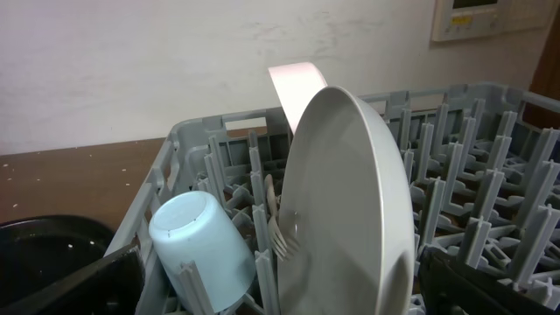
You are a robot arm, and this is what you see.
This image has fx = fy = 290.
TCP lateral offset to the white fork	0.6 cm right
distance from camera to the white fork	25.9 cm
